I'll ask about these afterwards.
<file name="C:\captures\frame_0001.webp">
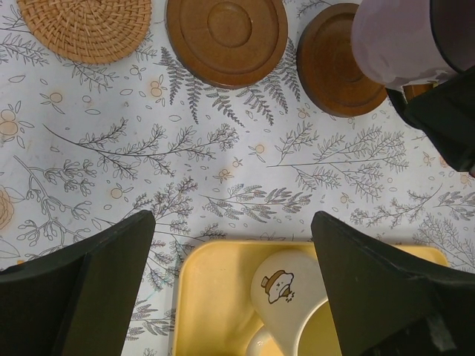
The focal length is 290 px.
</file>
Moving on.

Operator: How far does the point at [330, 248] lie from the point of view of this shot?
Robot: 12.4 cm
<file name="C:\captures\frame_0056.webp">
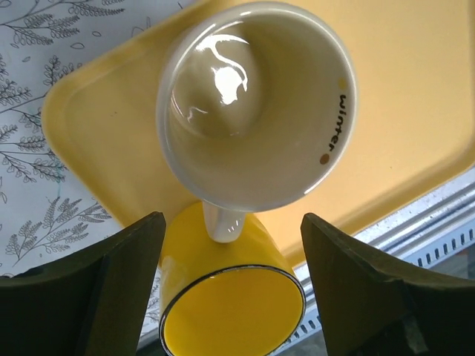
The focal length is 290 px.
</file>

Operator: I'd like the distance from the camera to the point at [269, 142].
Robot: 16.3 cm
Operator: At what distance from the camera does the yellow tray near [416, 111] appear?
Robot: 23.7 cm
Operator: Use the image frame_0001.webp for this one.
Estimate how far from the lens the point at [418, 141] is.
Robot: 32.5 cm
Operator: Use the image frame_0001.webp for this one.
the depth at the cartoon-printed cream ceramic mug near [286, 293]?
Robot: 22.0 cm
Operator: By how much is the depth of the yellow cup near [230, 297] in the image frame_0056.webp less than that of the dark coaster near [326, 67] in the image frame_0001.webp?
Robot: 6.0 cm
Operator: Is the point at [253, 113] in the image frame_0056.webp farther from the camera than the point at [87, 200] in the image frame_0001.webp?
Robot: no
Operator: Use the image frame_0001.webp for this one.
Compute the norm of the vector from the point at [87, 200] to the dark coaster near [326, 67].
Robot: 25.1 cm
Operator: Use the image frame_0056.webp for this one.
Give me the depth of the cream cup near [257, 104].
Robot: 20.2 cm
